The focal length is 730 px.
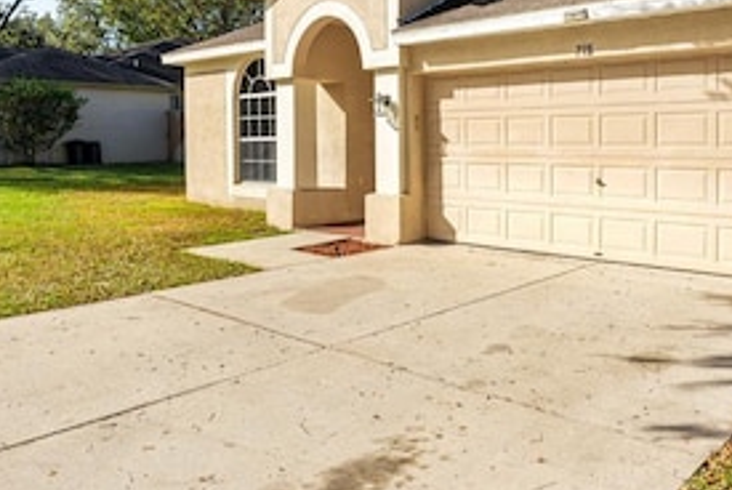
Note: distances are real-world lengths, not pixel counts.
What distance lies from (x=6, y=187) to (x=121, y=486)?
17.0 metres

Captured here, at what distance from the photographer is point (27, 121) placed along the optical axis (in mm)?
25839

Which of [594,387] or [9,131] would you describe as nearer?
[594,387]

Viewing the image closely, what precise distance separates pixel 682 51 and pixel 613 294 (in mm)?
2767

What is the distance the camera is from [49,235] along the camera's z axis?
1179cm

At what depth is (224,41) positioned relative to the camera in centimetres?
1485

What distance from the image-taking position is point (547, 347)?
573cm

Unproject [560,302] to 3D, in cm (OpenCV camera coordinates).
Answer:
(191, 53, 704)

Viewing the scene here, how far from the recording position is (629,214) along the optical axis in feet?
27.4

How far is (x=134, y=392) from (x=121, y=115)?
26.0m

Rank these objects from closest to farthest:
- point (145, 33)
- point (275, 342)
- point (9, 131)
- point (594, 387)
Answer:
point (594, 387) < point (275, 342) < point (9, 131) < point (145, 33)

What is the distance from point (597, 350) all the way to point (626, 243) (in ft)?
10.6

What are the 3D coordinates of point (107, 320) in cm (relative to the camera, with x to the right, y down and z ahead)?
(-222, 61, 697)

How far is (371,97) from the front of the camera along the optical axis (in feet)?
42.7

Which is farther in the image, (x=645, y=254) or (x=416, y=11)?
(x=416, y=11)

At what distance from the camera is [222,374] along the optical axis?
18.0 feet

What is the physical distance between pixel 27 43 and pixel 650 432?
4805 centimetres

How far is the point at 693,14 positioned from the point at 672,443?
508cm

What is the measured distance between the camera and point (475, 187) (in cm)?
1011

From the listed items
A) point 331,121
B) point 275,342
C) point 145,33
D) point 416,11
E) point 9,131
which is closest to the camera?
point 275,342

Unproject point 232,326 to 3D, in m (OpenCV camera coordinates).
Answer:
(-1.09, 0.65, 6.66)

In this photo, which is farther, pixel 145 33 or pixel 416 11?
pixel 145 33

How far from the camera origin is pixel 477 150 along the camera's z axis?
997 cm
